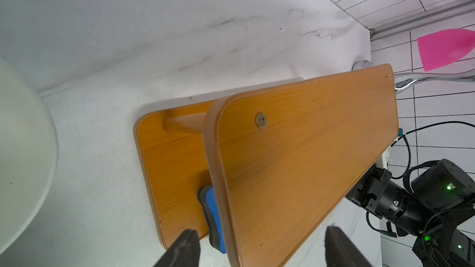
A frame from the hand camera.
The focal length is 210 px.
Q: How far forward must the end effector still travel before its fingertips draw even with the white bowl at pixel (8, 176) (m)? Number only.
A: 0.038
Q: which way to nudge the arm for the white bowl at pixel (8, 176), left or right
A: left
